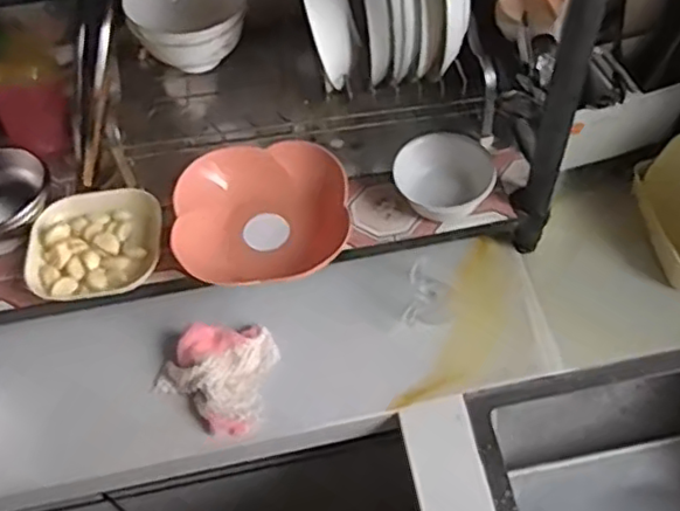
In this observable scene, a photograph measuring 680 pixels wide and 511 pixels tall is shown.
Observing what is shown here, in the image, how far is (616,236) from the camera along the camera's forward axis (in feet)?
2.92

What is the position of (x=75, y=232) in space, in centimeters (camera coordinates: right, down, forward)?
(-28.8, -2.8, 80.9)

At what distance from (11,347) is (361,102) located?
0.48m

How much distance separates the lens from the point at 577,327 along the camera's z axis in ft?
3.04

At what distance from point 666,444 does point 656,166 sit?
1.216 feet

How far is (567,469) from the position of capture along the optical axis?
36.74 inches

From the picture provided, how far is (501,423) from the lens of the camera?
2.573ft

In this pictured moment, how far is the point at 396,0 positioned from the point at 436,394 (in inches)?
16.66

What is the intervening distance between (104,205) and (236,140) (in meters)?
0.17

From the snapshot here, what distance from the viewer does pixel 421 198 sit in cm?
80.5

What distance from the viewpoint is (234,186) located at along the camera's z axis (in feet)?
2.65

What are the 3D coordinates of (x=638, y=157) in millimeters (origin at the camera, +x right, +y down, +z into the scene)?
(370, -122, 864)

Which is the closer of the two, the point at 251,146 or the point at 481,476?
the point at 481,476

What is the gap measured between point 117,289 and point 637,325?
0.60 m

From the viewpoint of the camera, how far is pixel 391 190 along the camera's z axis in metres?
0.82

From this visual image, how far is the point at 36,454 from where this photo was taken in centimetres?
80.3

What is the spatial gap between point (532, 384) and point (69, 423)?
1.647ft

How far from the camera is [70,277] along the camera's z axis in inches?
30.39

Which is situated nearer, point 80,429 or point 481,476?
point 481,476

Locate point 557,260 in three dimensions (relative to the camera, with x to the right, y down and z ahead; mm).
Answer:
(295, 5, 959)
